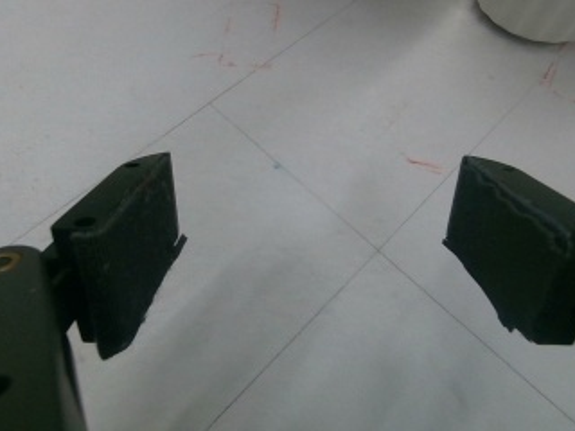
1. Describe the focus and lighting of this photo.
Slightly soft focus, dim lighting
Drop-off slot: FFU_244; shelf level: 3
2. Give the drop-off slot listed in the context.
The drop-off slot is FFU_244.
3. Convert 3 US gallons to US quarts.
3 US gallons is equal to 12 US quarts.
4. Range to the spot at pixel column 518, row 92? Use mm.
170 mm.
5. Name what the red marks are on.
The pale surface with thin lines
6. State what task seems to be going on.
The open gripper is held over a surface with nothing between its jaws, so the exact task isn't clear.
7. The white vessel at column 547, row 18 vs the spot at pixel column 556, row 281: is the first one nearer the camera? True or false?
False.
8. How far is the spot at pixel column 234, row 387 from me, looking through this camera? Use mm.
118 mm.
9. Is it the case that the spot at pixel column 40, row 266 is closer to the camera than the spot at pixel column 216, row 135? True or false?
True.
